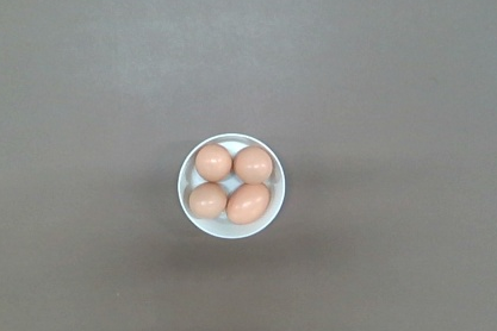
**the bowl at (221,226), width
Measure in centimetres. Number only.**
12.1

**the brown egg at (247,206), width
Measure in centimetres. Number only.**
5.4

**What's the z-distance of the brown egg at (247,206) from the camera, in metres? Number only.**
0.508

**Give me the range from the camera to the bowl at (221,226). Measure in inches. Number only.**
21.0

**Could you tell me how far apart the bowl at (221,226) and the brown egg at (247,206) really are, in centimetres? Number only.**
4.5

